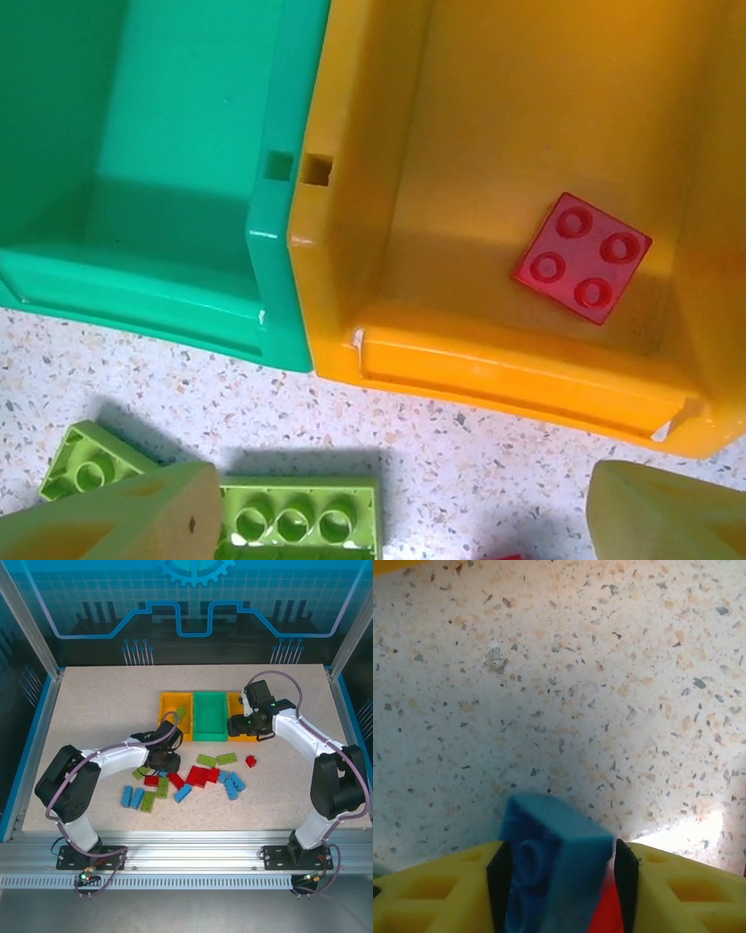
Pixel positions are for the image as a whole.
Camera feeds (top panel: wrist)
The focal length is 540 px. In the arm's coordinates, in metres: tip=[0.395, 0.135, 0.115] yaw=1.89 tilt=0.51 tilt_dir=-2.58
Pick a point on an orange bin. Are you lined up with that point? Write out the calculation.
Orange bin: pixel (502, 355)
Where the gripper would land: (433, 409)
Offset right in the image ~ 0.021 m
Offset up in the image ~ 0.017 m
Image right, in the arm's axes = (cos(yaw), sin(yaw)) = (cos(1.89), sin(1.89)) = (-0.314, 0.949)
Image up, in the arm's axes = (-sin(yaw), cos(yaw)) = (-0.949, -0.314)
Move = offset right * image right + offset up * image up = 0.021 * (-0.314, 0.949) + 0.017 * (-0.949, -0.314) = (-0.023, 0.015) m
Target = tip + move = (0.395, 0.135) + (-0.023, 0.015) = (0.372, 0.150) m
Distance to move = sqrt((-0.023)**2 + 0.015**2) = 0.027 m
Lined up (within 0.02 m)? 0.027 >= 0.02, so no
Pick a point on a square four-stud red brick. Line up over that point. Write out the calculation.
Square four-stud red brick: pixel (582, 258)
Where the gripper would land: (433, 409)
Offset right in the image ~ 0.047 m
Offset up in the image ~ 0.046 m
Image right, in the arm's axes = (cos(yaw), sin(yaw)) = (cos(1.89), sin(1.89)) = (-0.314, 0.949)
Image up, in the arm's axes = (-sin(yaw), cos(yaw)) = (-0.949, -0.314)
Move = offset right * image right + offset up * image up = 0.047 * (-0.314, 0.949) + 0.046 * (-0.949, -0.314) = (-0.058, 0.030) m
Target = tip + move = (0.395, 0.135) + (-0.058, 0.030) = (0.337, 0.165) m
Distance to move = sqrt((-0.058)**2 + 0.030**2) = 0.065 m
Lined up before moving (within 0.02 m)? 0.065 >= 0.02, so no
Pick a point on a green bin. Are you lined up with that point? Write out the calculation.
Green bin: pixel (121, 290)
Where the gripper would land: (433, 409)
Offset right in the image ~ -0.097 m
Offset up in the image ~ 0.037 m
Image right, in the arm's axes = (cos(yaw), sin(yaw)) = (cos(1.89), sin(1.89)) = (-0.314, 0.949)
Image up, in the arm's axes = (-sin(yaw), cos(yaw)) = (-0.949, -0.314)
Move = offset right * image right + offset up * image up = -0.097 * (-0.314, 0.949) + 0.037 * (-0.949, -0.314) = (-0.005, -0.104) m
Target = tip + move = (0.395, 0.135) + (-0.005, -0.104) = (0.390, 0.031) m
Distance to move = sqrt((-0.005)**2 + (-0.104)**2) = 0.104 m
Lined up (within 0.02 m)? 0.104 >= 0.02, so no
